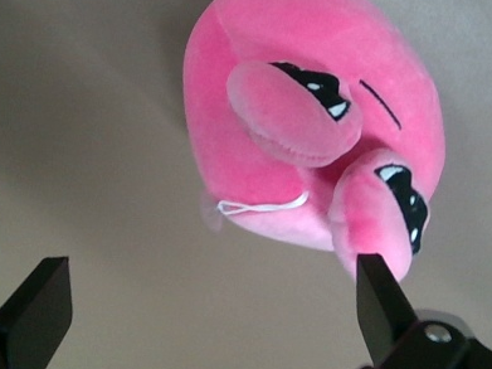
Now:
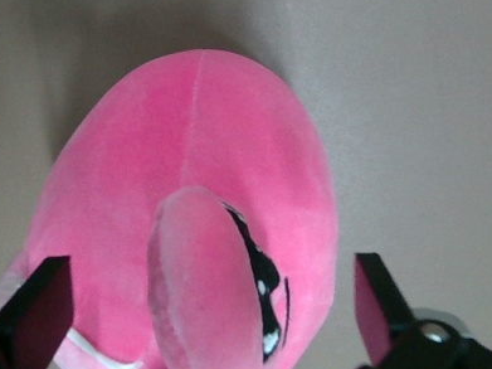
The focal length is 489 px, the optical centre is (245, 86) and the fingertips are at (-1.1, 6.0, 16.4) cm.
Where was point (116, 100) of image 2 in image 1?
[187, 66]
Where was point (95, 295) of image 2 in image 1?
[254, 178]
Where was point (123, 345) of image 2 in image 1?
[290, 189]
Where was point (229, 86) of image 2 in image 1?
[239, 0]
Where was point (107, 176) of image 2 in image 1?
[210, 110]
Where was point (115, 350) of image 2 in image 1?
[288, 196]
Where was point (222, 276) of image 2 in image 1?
[267, 90]
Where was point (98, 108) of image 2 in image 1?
[184, 80]
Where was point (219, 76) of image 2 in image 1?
[229, 0]
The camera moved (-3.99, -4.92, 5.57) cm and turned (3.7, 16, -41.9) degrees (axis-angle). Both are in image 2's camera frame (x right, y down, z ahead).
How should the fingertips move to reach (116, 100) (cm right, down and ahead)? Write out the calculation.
Same point in image 1: (187, 66)
Lens distortion: small
Without the rotation = (187, 66) rotated by (-3.7, -16, 41.9) degrees = (73, 9)
Parallax in y = 9 - 100 = -91 px
Pixels from centre = 9 - 86 = -77 px
Depth = (focal length · move down - pixels from centre · move ahead) / parallax = (489 · (-4.92) - (-77) · 5.57) / (-91) = (-2405.88 - (-428.89)) / (-91) = -1976.99 / (-91) = 21.7 cm
Right of the camera = (x - centre x) · depth / focal length = (116 - 245) · 21.7 / 489 = -5.7 cm
Down from the camera = (y - centre y) · depth / focal length = (100 - 86) · 21.7 / 489 = 0.6 cm
Offset = (right, down, depth) - fingertips = (-5.7, 0.6, 21.7) - (-1.1, 6.0, 16.4) = (-4.6, -5.4, 5.3) cm
Between the fingers? no
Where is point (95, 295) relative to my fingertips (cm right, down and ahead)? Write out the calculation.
Same point in image 1: (254, 178)
Lens distortion: small
Without the rotation = (254, 178) rotated by (-3.7, -16, 41.9) degrees = (45, 145)
Parallax in y = 145 - 295 = -150 px
Pixels from centre = 145 - 86 = 59 px
Depth = (focal length · move down - pixels from centre · move ahead) / parallax = (489 · (-4.92) - 59 · 5.57) / (-150) = (-2405.88 - 328.63) / (-150) = -2734.51 / (-150) = 18.2 cm
Right of the camera = (x - centre x) · depth / focal length = (95 - 245) · 18.2 / 489 = -5.6 cm
Down from the camera = (y - centre y) · depth / focal length = (295 - 86) · 18.2 / 489 = 7.8 cm
Offset = (right, down, depth) - fingertips = (-5.6, 7.8, 18.2) - (-1.1, 6.0, 16.4) = (-4.5, 1.8, 1.8) cm
Between the fingers? no
